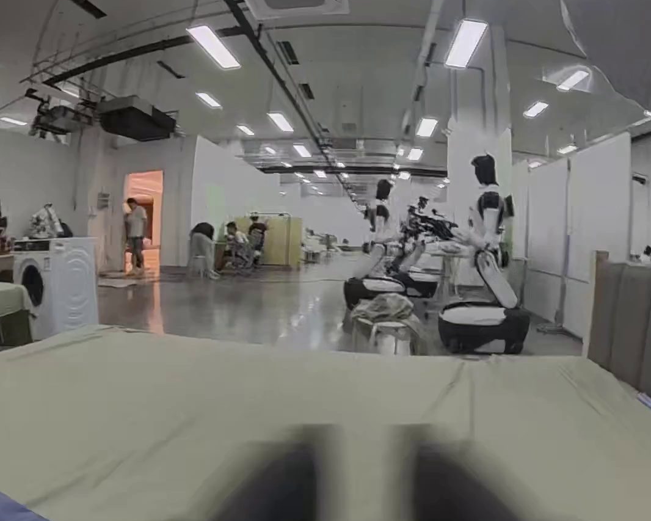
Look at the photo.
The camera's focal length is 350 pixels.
**Question:** Can you tell me which is farther away, the spot at (578, 338) or the spot at (622, 45)? Reply in plain English.
**Answer:** It would be the spot at (578, 338).

**Question:** Seen from the camera, which is farther off, the spot at (570, 457) or the spot at (290, 179)? Reply in plain English.
**Answer:** The spot at (290, 179) is more distant.

**Question:** Compute the depth of the spot at (447, 282) in camera coordinates. [feet] Reply in plain English.
**Answer:** Approximately 14.9 feet.

**Question:** what is distance of the spot at (114, 294) to the camera
[feet] Reply in plain English.
**Answer:** The spot at (114, 294) sits about 15.5 feet away.

**Question:** Say the depth of the spot at (436, 328). [feet] Reply in plain English.
**Answer:** 10.9 feet or so.

**Question:** Length of the straight line joining the spot at (570, 457) and the spot at (436, 328)? [feet] Reply in plain English.
**Answer:** Looks like 9.8 feet.

